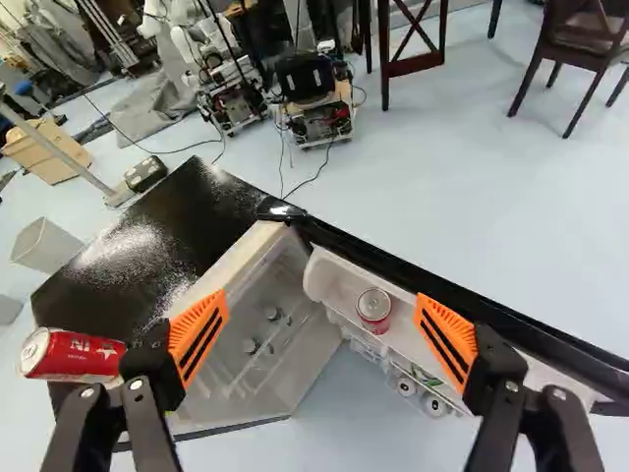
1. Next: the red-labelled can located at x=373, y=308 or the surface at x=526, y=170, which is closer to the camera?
the red-labelled can located at x=373, y=308
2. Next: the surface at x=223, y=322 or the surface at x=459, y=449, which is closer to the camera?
the surface at x=223, y=322
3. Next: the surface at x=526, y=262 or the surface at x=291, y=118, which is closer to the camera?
the surface at x=526, y=262
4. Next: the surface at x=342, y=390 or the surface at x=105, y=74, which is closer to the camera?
the surface at x=342, y=390
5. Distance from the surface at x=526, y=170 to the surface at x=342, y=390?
58.1 in
